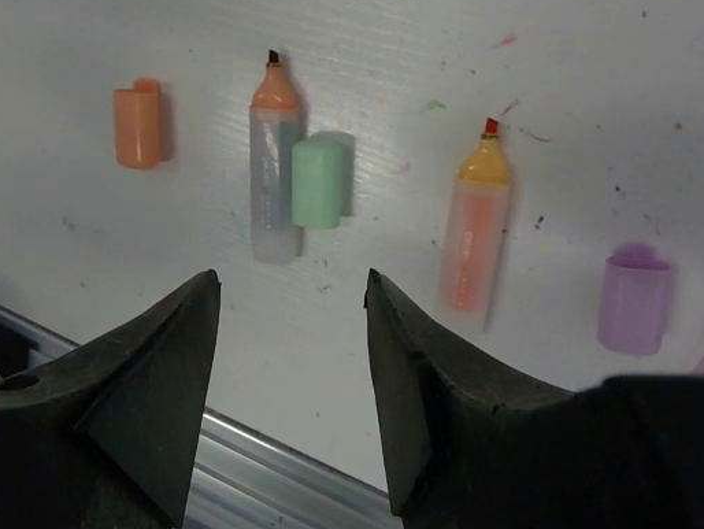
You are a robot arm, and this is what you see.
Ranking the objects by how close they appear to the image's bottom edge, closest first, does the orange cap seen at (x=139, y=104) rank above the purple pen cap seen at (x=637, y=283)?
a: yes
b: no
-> b
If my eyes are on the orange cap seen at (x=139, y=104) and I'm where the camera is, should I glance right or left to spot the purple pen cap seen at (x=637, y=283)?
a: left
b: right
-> b
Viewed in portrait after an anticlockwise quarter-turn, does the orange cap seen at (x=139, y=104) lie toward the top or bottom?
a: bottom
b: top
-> a
